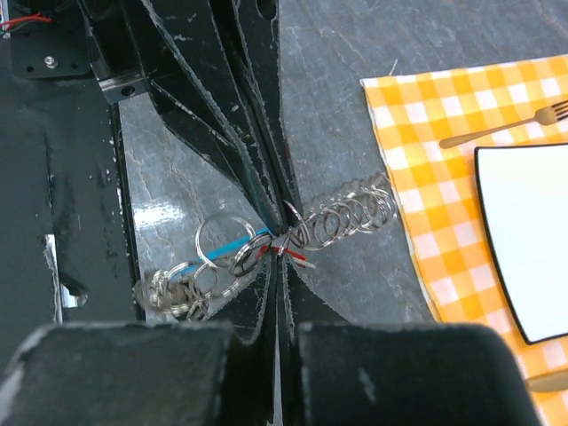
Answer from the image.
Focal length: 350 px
* **range to the point at x=514, y=275:** 366 mm
* **the point at x=381, y=160 depth (from camera):** 391 mm
* **depth reading for the point at x=550, y=55:** 479 mm
